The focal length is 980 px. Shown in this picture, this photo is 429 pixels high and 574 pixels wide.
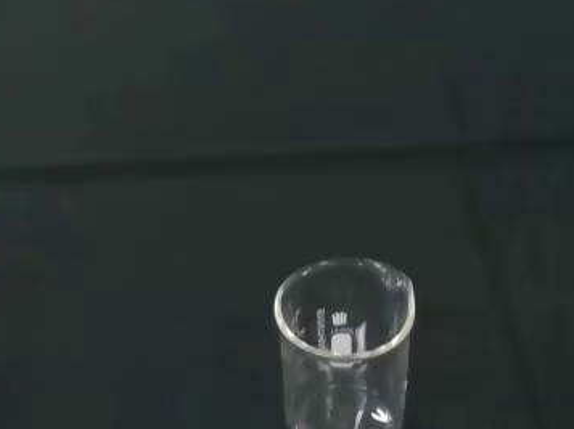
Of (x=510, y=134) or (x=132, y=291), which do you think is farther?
(x=510, y=134)

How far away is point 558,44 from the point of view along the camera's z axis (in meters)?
0.804

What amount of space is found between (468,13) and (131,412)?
47.8 cm

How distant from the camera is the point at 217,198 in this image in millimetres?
677

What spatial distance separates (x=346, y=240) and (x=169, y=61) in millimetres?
257

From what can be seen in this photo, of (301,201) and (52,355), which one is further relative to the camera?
(301,201)

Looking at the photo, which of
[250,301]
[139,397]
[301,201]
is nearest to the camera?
[139,397]

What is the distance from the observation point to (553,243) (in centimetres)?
63.0

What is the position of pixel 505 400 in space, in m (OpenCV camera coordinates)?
(0.121, 0.103, 0.538)

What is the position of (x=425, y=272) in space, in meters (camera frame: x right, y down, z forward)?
(0.087, 0.036, 0.615)

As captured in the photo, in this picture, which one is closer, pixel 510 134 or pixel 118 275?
pixel 118 275

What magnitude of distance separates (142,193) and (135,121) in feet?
0.281

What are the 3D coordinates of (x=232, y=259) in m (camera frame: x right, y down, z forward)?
(-0.035, 0.029, 0.631)

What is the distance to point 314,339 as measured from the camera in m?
0.520

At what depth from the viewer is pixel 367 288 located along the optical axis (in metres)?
0.498

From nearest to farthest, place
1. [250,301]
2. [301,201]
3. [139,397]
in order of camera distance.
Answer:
[139,397] → [250,301] → [301,201]

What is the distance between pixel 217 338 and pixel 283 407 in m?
0.072

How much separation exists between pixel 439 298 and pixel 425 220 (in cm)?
7.2

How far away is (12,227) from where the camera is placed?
0.663 meters

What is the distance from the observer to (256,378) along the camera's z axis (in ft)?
1.826

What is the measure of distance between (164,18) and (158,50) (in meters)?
0.050

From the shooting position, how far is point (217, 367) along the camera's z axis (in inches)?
22.20

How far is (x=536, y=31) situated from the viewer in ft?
2.689
